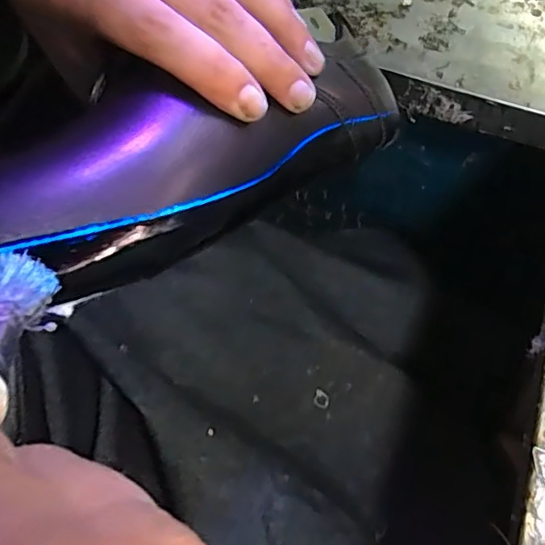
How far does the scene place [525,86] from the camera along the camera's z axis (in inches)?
13.22

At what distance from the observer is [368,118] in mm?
267

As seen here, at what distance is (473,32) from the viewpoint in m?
0.354

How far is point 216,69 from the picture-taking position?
0.195 metres

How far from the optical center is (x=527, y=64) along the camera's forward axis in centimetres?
34.0

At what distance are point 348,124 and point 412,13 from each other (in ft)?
0.569

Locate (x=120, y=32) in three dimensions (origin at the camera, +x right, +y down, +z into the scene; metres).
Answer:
(-0.054, -0.087, 0.196)

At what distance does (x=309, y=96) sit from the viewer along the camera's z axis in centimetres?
23.0

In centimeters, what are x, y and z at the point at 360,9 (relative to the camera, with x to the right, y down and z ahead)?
(6.4, -19.6, 37.3)

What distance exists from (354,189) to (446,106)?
0.898 feet

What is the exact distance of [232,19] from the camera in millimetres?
204

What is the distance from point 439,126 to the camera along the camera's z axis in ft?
1.624

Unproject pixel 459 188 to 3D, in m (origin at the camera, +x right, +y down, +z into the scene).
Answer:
(0.207, -0.093, 0.572)

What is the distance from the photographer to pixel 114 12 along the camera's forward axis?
0.195m
